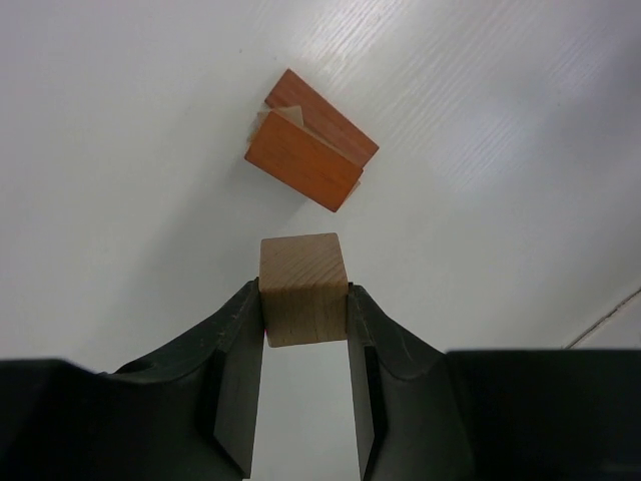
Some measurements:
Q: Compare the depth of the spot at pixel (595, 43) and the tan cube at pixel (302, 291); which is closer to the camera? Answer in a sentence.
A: In the comparison between the spot at pixel (595, 43) and the tan cube at pixel (302, 291), the closer to the camera is the tan cube at pixel (302, 291).
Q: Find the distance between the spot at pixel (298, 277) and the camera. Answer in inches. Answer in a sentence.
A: The spot at pixel (298, 277) appears at a camera distance of 5 inches.
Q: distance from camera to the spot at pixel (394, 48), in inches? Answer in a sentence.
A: The distance from the camera to the spot at pixel (394, 48) is 11 inches.
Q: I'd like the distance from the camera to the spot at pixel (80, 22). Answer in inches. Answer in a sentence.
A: The scene depth at the spot at pixel (80, 22) is 11 inches.
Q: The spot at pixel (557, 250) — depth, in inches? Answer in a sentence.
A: The camera sees the spot at pixel (557, 250) at a depth of 14 inches.
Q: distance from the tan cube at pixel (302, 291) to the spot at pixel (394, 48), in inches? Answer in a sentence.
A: Taking depth into account, the tan cube at pixel (302, 291) and the spot at pixel (394, 48) are 9 inches apart.
